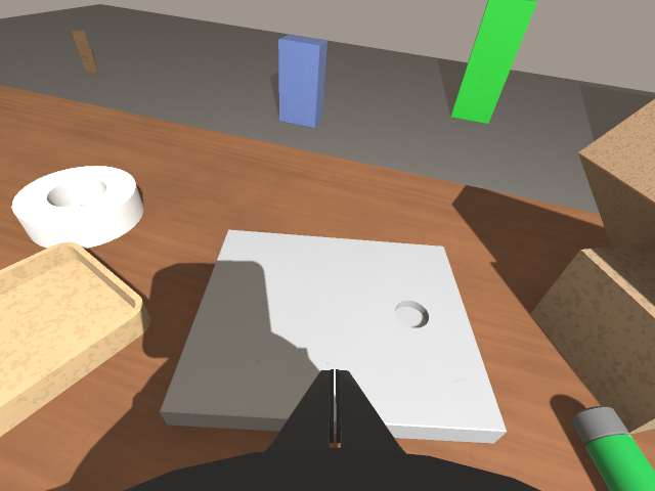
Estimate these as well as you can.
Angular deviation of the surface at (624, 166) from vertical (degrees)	43
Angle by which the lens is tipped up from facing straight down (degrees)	48
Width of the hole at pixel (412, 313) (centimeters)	1.7
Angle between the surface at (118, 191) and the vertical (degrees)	90
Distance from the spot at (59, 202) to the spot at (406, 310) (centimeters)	22.7
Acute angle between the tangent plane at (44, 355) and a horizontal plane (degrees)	0
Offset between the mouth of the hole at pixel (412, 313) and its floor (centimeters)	0.5
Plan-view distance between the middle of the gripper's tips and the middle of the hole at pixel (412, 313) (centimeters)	7.0
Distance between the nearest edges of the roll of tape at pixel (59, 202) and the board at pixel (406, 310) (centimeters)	6.6
